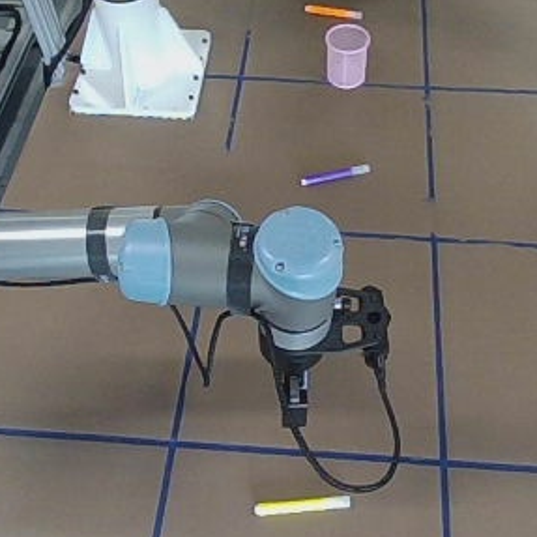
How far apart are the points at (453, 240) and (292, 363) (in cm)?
60.8
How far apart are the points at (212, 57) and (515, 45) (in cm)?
68.0
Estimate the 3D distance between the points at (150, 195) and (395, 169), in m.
0.470
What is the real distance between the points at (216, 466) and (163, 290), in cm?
49.5
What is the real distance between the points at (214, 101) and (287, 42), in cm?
24.8
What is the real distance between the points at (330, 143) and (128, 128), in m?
0.411
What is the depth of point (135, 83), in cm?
140.0
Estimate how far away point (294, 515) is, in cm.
96.4
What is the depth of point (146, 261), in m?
0.589
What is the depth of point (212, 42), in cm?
154.5
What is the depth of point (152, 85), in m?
1.443
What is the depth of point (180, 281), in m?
0.591
